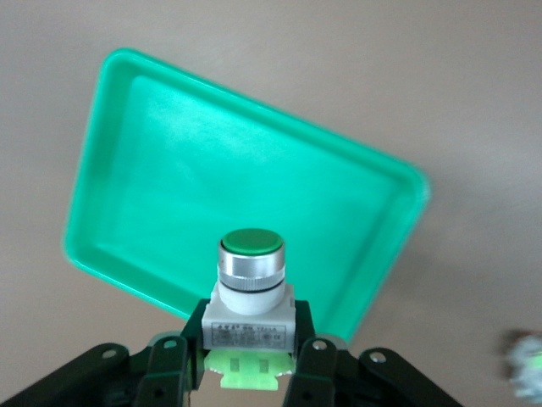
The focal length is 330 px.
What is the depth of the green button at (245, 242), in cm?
13.2
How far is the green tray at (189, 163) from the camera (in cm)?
33.9
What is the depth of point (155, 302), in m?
0.375
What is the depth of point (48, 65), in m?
0.350
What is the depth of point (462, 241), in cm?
32.7
